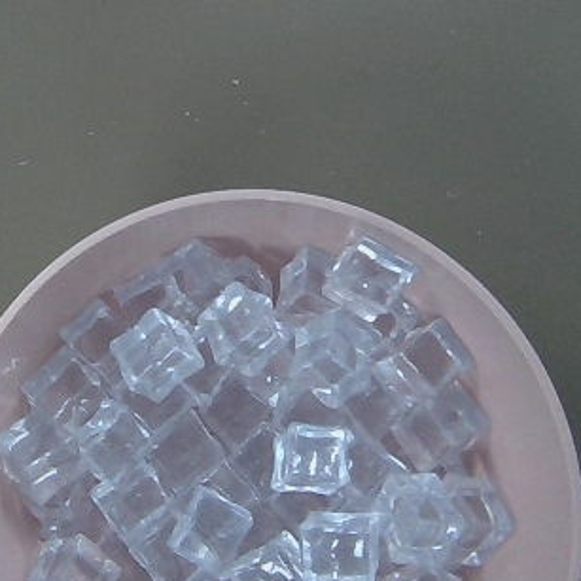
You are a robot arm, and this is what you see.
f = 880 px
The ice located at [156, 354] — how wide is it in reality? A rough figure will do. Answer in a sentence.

The real-world width of the ice located at [156, 354] is close to 3 centimeters.

